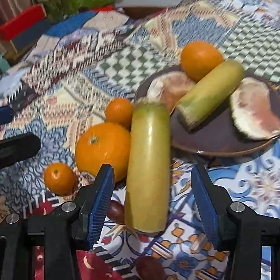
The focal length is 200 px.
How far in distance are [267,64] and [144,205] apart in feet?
1.012

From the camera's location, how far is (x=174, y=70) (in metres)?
0.283

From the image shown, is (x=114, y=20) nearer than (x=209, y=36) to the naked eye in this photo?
No

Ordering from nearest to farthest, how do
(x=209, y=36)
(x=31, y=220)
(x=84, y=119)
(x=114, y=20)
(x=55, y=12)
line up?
(x=31, y=220) → (x=84, y=119) → (x=209, y=36) → (x=114, y=20) → (x=55, y=12)

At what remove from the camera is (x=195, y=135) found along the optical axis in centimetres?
20.3

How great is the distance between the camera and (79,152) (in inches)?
7.10

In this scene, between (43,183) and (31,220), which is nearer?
(31,220)

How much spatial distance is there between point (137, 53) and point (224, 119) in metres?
0.186

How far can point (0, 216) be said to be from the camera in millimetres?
167

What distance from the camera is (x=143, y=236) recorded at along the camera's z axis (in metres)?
0.158

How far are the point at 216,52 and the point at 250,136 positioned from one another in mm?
136

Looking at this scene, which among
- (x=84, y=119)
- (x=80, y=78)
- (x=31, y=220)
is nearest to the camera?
(x=31, y=220)

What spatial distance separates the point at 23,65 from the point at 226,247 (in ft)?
2.992

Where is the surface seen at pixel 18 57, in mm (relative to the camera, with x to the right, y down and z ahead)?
(-658, -418, 833)

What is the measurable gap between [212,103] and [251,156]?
0.071 metres

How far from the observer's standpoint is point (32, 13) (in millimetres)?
794

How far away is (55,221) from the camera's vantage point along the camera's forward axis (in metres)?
0.069

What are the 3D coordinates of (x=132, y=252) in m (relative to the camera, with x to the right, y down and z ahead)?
(-0.008, 0.097, 0.149)

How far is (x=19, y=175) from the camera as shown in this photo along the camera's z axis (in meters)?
0.203

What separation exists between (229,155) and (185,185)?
0.164 feet

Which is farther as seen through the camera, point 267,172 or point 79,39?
point 79,39

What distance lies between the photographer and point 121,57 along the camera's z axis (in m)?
0.299

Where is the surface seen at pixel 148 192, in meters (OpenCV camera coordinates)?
(0.007, 0.042, 0.152)
